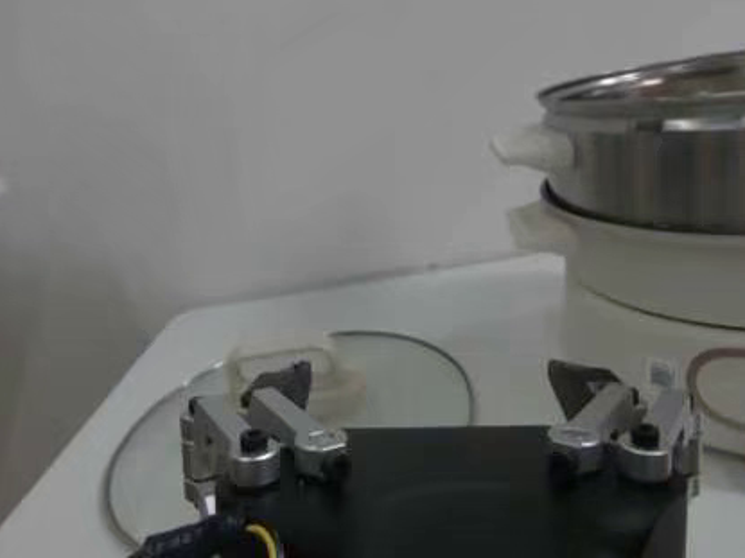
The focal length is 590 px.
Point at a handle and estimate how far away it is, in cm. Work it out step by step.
Position in the image: (535, 148)
Edge pixels: (490, 148), (573, 148)
Apparent size = 573 - 490 = 83 px
Actual size ≈ 5.7 cm
Depth = focal length × actual size / apparent size = 590 × 5.7 / 83 = 40.5 cm
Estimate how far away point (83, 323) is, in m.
0.775
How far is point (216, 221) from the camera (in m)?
0.739
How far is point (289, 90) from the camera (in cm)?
69.5
